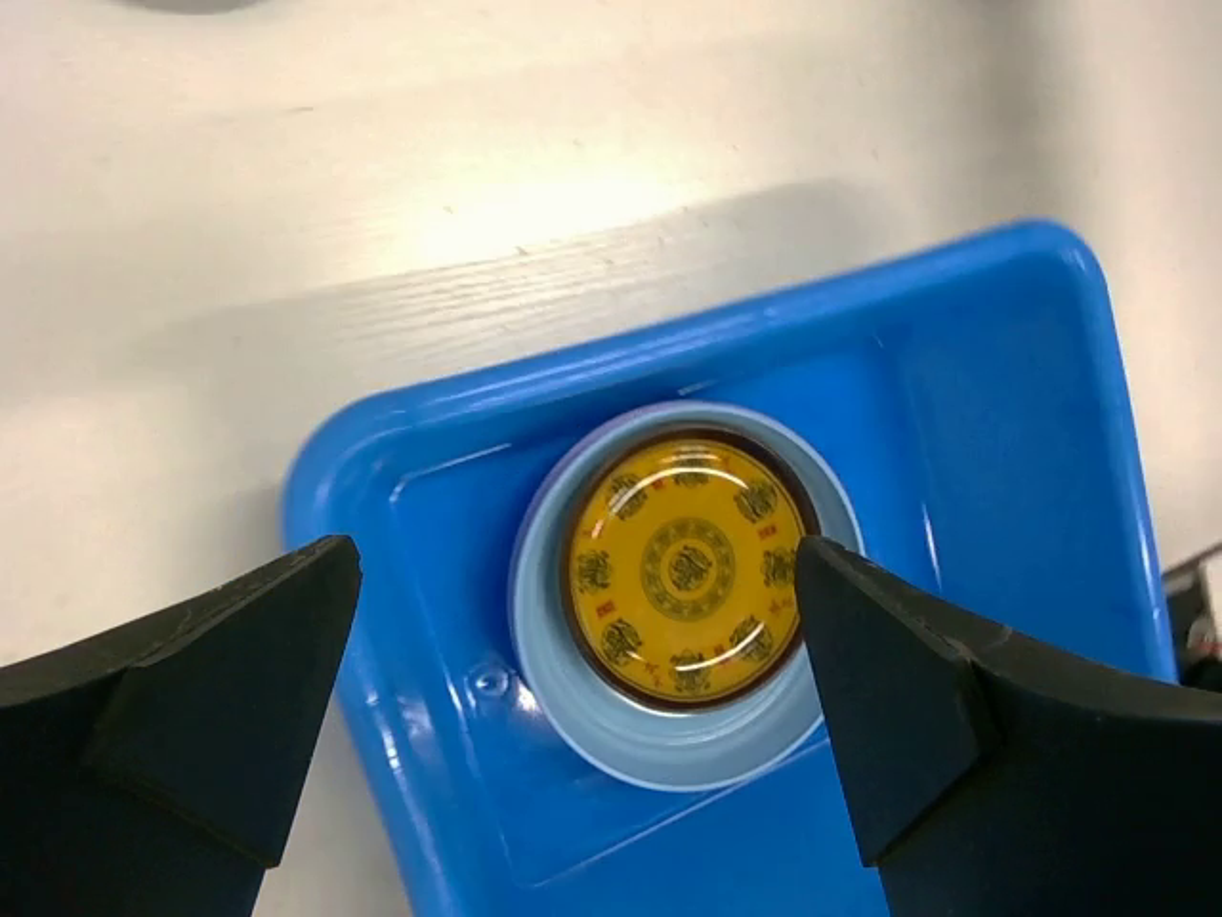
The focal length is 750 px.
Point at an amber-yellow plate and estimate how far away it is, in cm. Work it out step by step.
Location: (676, 568)
Edge pixels: (662, 705), (710, 429)
Size in the image = √((710 − 662)² + (705 − 429)²) = 280 px
True size ≈ 14.5 cm
Depth = focal length × true size / size in the image = 750 × 14.5 / 280 = 38.8 cm
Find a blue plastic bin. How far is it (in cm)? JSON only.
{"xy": [951, 373], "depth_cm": 44.2}
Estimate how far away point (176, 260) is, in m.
0.340
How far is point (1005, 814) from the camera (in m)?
0.073
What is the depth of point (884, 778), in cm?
10.4
